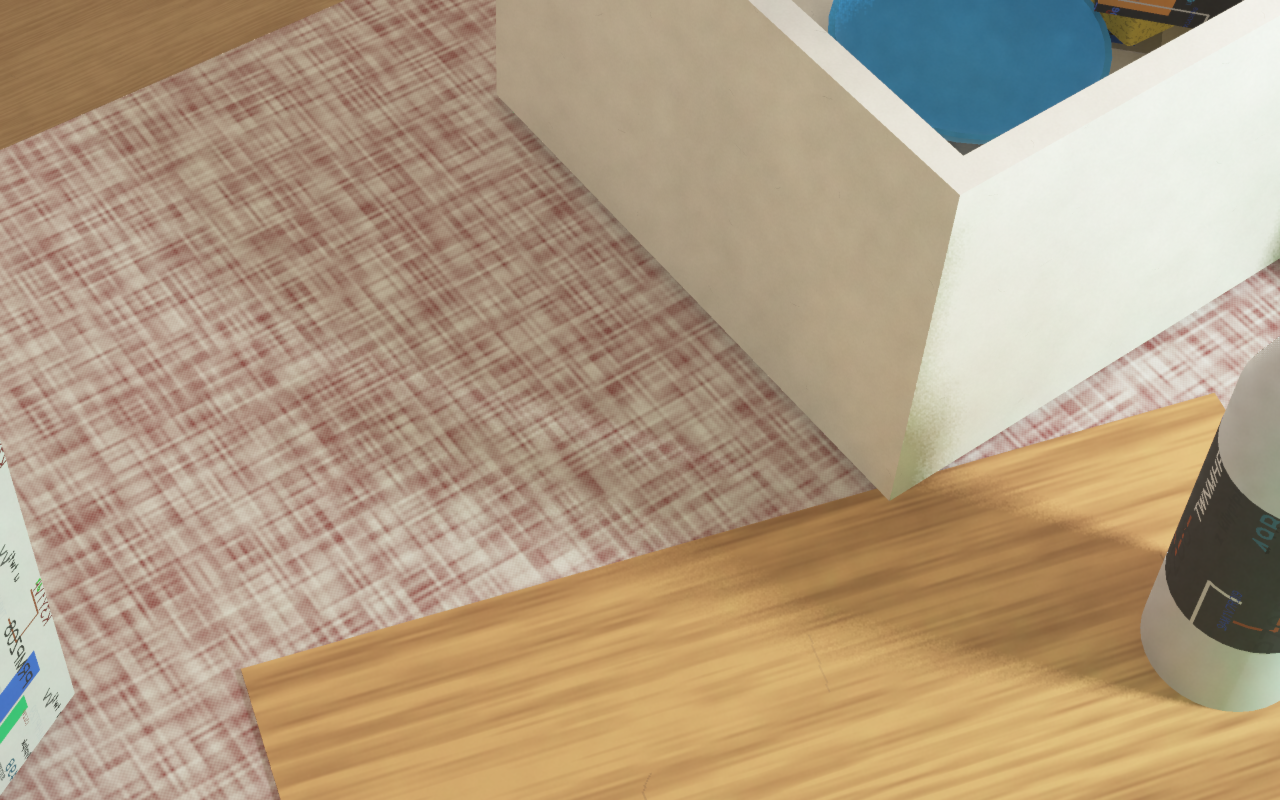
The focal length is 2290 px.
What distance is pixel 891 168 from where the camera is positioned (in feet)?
2.48

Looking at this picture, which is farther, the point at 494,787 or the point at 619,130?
the point at 619,130

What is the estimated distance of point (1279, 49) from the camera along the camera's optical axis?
31.77 inches

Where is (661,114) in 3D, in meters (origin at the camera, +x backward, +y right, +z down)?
(-0.870, 0.008, -0.108)

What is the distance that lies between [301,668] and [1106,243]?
0.33m

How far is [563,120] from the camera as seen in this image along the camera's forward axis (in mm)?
943

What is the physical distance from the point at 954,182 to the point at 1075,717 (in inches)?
8.07

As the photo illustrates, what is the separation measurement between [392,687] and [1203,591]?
282 millimetres

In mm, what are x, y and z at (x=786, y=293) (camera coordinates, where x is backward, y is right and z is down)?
(-855, 55, -40)

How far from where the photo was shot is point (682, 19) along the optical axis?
2.702 feet

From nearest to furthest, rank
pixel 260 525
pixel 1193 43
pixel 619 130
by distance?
pixel 1193 43 < pixel 260 525 < pixel 619 130

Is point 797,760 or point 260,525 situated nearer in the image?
point 797,760

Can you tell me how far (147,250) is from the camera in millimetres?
925

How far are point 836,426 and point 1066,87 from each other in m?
0.21

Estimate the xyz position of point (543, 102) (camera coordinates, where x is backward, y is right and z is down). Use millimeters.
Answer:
(-951, -40, -123)

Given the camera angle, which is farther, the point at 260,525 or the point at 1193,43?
the point at 260,525

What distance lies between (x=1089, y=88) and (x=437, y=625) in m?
0.29

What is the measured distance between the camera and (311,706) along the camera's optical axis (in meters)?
0.80

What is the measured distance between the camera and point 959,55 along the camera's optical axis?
100.3cm

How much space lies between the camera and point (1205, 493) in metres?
0.76

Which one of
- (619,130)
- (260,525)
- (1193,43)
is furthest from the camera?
(619,130)

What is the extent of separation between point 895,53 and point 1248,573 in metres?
0.34

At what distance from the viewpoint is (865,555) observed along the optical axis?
2.786 ft
